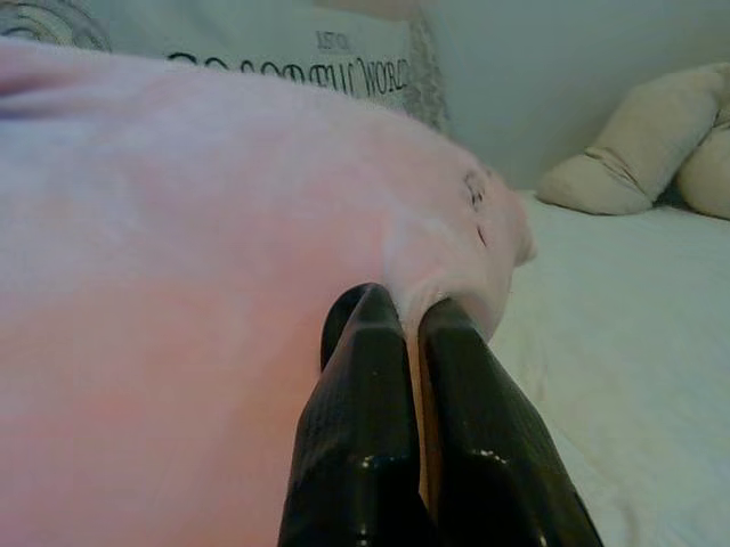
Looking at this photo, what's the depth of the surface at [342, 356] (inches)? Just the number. 2.8
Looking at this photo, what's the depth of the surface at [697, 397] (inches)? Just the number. 17.2
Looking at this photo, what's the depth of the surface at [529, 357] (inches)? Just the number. 19.2
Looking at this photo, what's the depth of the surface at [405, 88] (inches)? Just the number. 40.0
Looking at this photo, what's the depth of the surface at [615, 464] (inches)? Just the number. 14.1
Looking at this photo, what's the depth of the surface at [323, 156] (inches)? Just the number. 5.8
